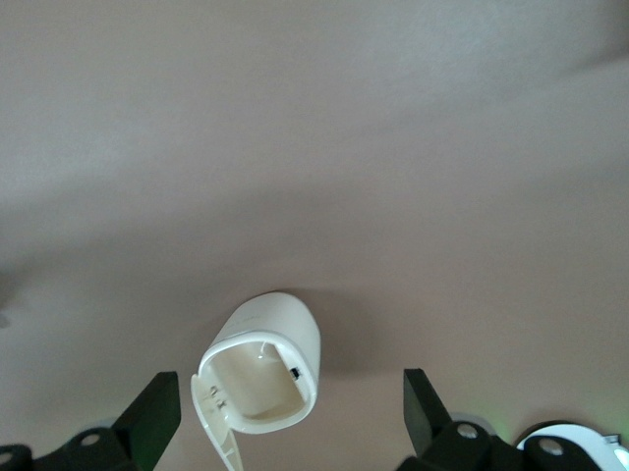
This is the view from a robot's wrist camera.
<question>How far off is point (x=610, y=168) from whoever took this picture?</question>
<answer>46.1 centimeters</answer>
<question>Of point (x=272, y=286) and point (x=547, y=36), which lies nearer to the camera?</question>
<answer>point (x=547, y=36)</answer>
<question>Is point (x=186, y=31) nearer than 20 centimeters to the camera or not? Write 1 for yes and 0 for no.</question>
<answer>0</answer>
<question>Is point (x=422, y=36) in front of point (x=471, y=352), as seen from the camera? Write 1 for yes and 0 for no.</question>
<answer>1</answer>
